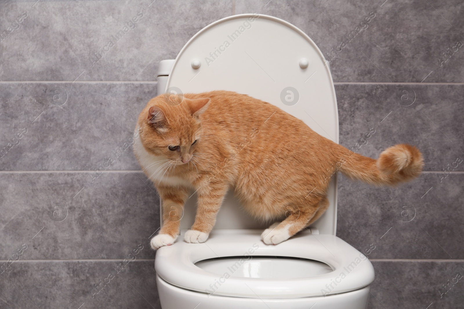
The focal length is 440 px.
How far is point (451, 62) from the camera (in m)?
1.093
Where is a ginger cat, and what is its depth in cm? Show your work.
Pixel: (248, 162)
Endpoints: (134, 148), (419, 174)
Size in pixels = √((419 - 134)² + (174 - 148)²) = 286 px
Real size ≈ 56.3 cm
Distance = focal length × real size / size in pixels = 440 × 56.3 / 286 = 86.6 cm
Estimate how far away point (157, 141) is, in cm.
82.2
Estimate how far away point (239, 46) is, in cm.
91.7
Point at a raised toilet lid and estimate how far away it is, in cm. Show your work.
Pixel: (265, 78)
Endpoints: (237, 16), (320, 232)
Size in pixels = √((320 - 237)² + (232 - 16)²) = 231 px
Real size ≈ 48.2 cm
Distance = focal length × real size / size in pixels = 440 × 48.2 / 231 = 91.8 cm
